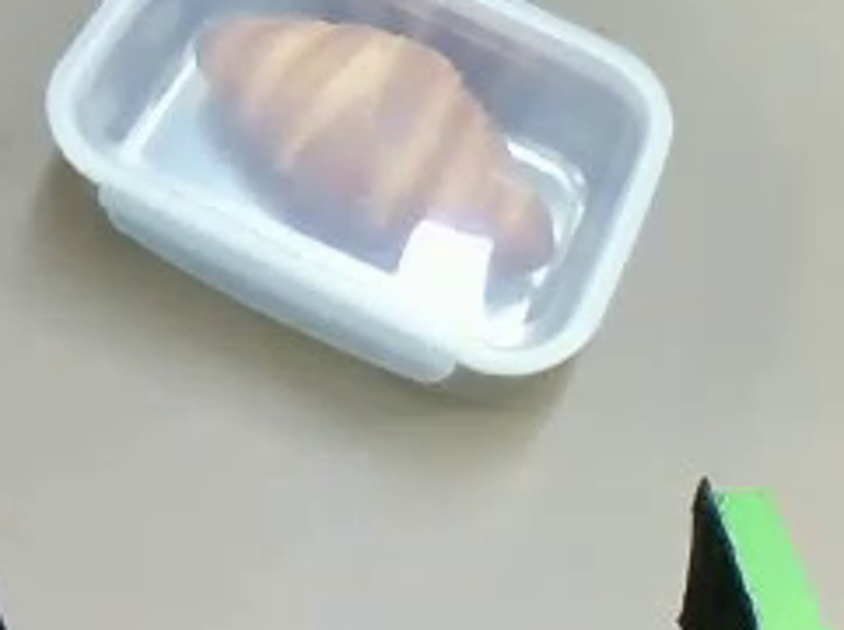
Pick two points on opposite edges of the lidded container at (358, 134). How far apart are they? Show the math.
Physical size: about 20.4 cm
Edges: (96, 15), (621, 264)
Size in pixels = sqrt((621 - 96)^2 + (264 - 15)^2) = 581 px
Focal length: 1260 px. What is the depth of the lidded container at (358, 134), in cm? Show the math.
Depth = focal length * physical size / size in pixels = 1260 * 20.4 / 581 = 44.2 cm
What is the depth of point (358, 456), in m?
0.424
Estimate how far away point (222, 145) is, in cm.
47.3
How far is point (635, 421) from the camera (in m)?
0.443
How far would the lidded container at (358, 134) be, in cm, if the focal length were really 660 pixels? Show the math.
Depth = focal length * physical size / size in pixels = 660 * 20.4 / 581 = 23.2 cm
